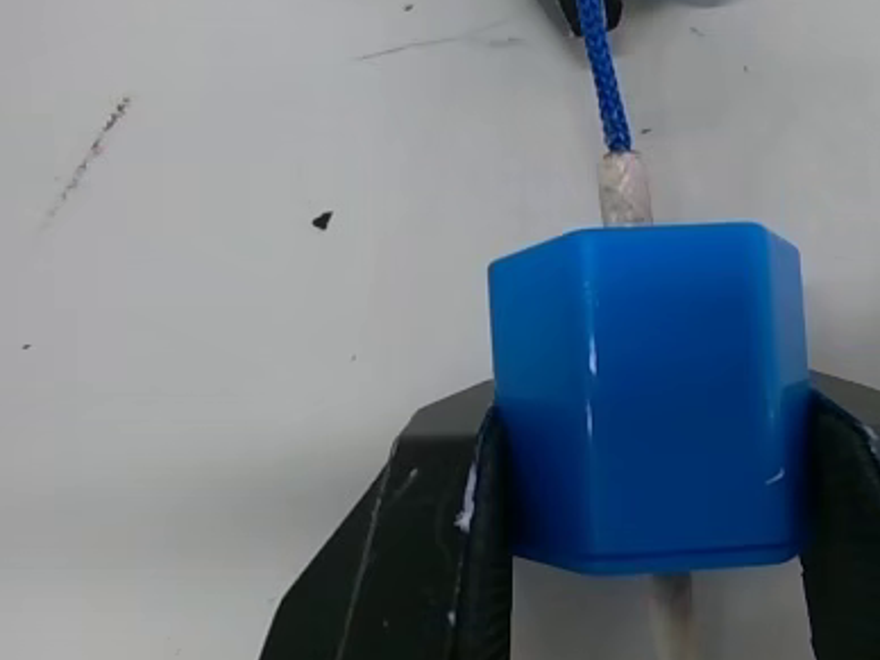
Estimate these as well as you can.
Query: Before the grasp: does the blue block fit within a 0.6 inches grip aperture?
Result: no
Query: what depth is the blue block at
Round it. Reply in plain English.
Result: The camera sees the blue block at a depth of 3 inches.
